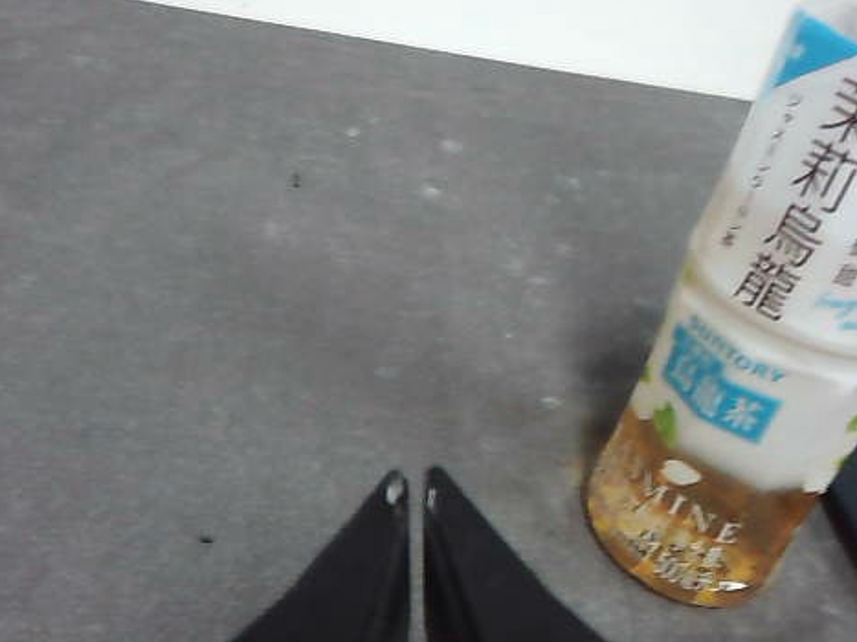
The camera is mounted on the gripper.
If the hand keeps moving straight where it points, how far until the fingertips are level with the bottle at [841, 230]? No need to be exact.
8 centimeters
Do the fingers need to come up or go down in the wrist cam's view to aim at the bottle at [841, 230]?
Up
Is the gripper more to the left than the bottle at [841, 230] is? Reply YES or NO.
YES
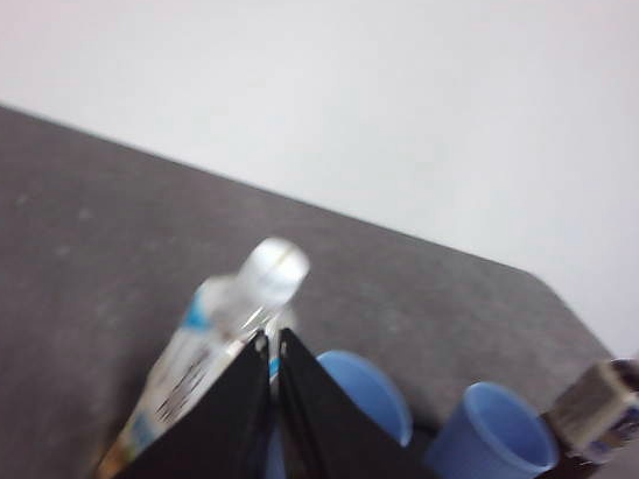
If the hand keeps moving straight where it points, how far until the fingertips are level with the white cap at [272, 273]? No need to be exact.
14 centimeters
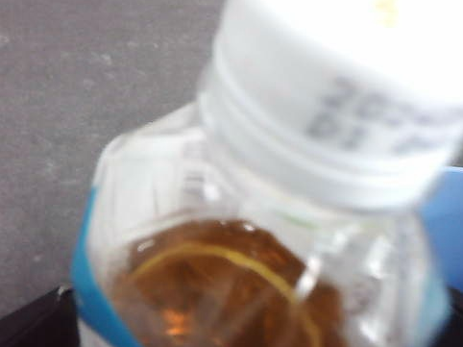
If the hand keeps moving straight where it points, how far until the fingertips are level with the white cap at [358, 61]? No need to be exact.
27 centimeters
